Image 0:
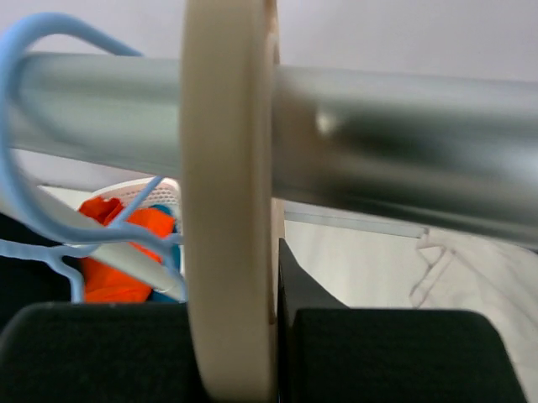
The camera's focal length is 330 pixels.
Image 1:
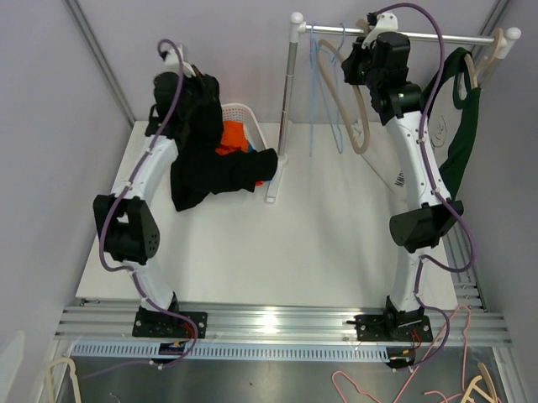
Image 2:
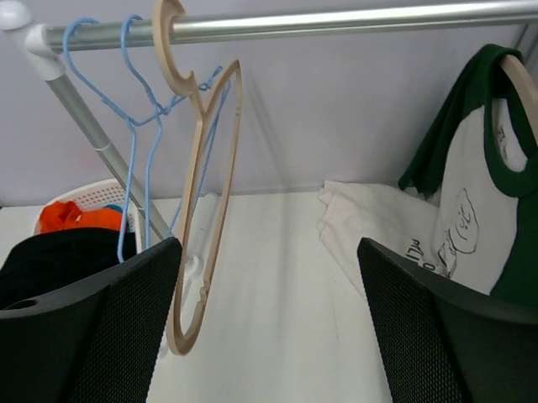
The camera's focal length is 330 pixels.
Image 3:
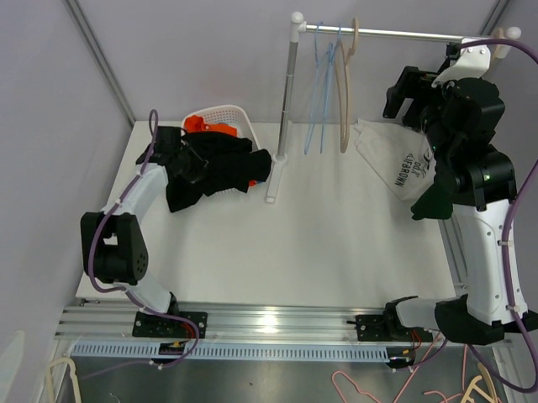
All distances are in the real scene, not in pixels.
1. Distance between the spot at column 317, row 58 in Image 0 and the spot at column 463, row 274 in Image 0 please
about 0.398 m
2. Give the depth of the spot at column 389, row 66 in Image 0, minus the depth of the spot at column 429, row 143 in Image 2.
-0.288 m
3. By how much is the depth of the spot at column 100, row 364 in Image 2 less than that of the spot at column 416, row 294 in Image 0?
0.420 m
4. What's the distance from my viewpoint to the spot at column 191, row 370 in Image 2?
about 0.587 m
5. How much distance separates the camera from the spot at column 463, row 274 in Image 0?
about 0.501 m
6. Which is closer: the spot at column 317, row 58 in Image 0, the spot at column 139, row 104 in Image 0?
the spot at column 139, row 104 in Image 0
